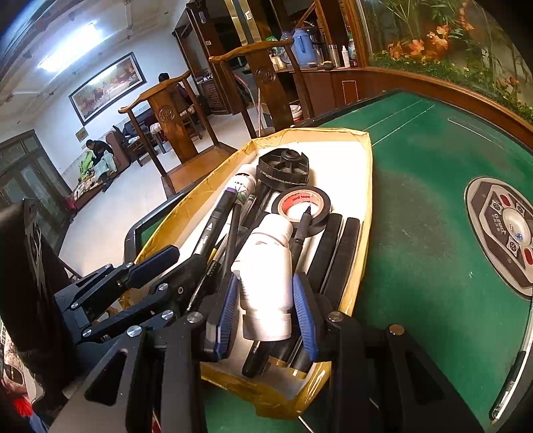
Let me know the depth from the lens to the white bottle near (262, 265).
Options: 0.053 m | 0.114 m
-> 0.114 m
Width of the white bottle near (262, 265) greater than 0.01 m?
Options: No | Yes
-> Yes
